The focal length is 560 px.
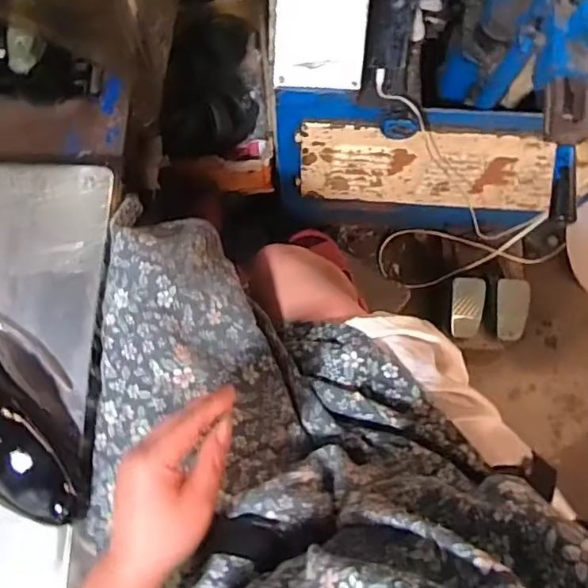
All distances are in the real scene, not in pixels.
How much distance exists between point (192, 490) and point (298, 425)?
0.216 meters

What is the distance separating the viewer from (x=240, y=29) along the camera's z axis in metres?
1.156

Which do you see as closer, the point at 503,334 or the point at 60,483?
the point at 60,483

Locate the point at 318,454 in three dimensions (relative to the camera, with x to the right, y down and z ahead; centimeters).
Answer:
(2.2, 14.7, 51.1)

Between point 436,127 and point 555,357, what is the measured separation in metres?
0.777

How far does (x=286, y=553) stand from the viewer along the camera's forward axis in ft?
1.429

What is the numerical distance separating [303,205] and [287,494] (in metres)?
0.845

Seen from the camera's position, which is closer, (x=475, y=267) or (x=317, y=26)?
(x=317, y=26)

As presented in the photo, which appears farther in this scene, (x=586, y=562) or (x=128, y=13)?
(x=128, y=13)

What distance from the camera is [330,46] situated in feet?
2.677

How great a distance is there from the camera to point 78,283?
25.20 inches

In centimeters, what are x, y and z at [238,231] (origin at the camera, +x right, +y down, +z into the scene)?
(-13.1, -15.0, 133.5)

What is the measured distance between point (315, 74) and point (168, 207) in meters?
0.491

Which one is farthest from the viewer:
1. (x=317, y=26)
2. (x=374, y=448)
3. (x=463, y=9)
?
(x=463, y=9)

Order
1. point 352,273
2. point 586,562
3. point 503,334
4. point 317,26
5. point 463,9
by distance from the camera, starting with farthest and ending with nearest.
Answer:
point 503,334 → point 352,273 → point 463,9 → point 317,26 → point 586,562

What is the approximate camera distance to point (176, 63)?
42.73 inches

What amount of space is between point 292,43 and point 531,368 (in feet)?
3.263

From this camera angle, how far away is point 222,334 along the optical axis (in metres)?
0.606

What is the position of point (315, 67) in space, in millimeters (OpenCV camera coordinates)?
(31, -334, 827)

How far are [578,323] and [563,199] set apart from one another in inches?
37.74

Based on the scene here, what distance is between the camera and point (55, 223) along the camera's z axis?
25.43 inches

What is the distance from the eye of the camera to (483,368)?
1412mm

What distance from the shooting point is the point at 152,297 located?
0.573 metres
